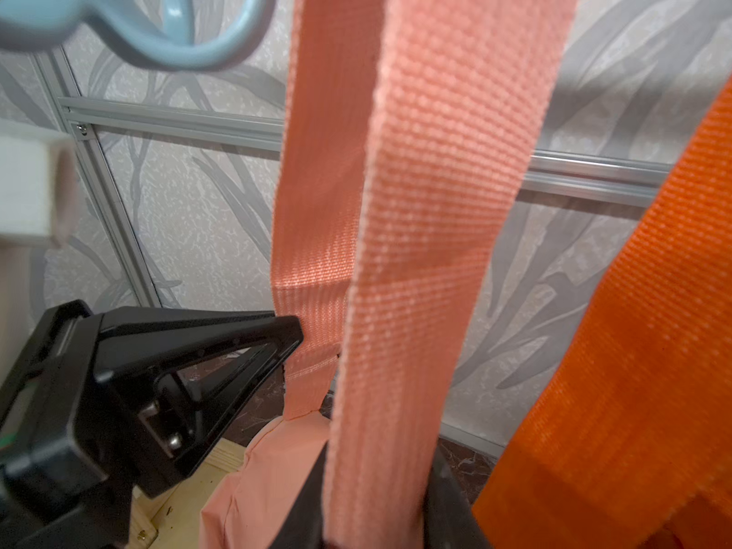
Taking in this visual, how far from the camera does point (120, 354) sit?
0.119 metres

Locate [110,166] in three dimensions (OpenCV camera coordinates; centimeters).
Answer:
(-45.3, -17.9, 56.7)

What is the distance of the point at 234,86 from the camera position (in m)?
0.400

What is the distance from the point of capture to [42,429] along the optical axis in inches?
3.65

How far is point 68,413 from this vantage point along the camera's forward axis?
0.096 metres

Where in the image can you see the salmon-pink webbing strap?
(422,238)

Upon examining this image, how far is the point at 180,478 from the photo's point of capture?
13.6 centimetres

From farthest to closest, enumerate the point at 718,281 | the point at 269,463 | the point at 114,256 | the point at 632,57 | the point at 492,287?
1. the point at 114,256
2. the point at 492,287
3. the point at 269,463
4. the point at 632,57
5. the point at 718,281

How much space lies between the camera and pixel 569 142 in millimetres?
284

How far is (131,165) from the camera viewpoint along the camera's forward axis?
21.45 inches

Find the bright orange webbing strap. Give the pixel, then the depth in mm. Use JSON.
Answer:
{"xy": [685, 285], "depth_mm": 63}

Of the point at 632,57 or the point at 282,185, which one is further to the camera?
the point at 632,57

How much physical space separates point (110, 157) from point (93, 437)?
62.7 centimetres

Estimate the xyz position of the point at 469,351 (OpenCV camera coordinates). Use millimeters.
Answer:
(149, 103, 435)

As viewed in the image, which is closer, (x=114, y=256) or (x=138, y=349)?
(x=138, y=349)

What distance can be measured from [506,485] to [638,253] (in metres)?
0.088

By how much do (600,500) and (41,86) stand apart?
76.3 centimetres

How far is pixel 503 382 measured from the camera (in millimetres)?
433

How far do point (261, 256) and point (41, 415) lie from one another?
438 mm
